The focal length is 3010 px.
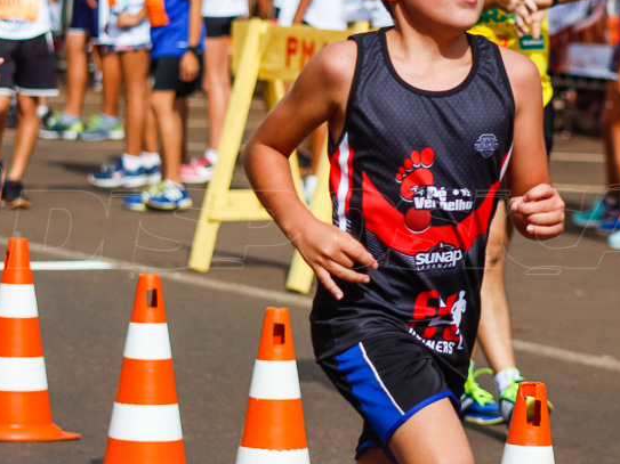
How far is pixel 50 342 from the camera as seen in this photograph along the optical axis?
13321mm

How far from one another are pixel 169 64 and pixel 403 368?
1425 centimetres

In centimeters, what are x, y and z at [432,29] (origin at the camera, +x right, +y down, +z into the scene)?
(30, -50, 747)

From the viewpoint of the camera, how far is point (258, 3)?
34.6 m

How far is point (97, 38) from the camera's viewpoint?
27407 mm

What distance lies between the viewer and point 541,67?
462 inches

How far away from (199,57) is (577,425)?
34.0ft

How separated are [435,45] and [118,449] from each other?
2597mm

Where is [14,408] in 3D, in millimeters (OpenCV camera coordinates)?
(-1045, 625, 10659)

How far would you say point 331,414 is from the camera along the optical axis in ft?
38.0

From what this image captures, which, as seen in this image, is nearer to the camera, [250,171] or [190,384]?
[250,171]

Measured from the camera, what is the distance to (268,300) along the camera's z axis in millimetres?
15578

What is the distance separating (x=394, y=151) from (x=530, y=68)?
21.4 inches

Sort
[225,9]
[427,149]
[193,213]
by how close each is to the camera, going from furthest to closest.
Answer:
[225,9] > [193,213] > [427,149]

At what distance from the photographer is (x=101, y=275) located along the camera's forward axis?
53.5 ft

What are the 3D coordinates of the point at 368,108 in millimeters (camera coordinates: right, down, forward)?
(140, -297, 7266)

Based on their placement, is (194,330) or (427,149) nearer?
(427,149)

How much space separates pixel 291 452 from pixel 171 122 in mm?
11965

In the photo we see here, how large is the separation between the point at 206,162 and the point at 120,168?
1.25 m

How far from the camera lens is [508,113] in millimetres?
7438

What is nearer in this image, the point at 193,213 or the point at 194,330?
the point at 194,330

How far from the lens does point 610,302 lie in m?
16.0

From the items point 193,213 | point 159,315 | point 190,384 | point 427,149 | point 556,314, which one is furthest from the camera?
point 193,213
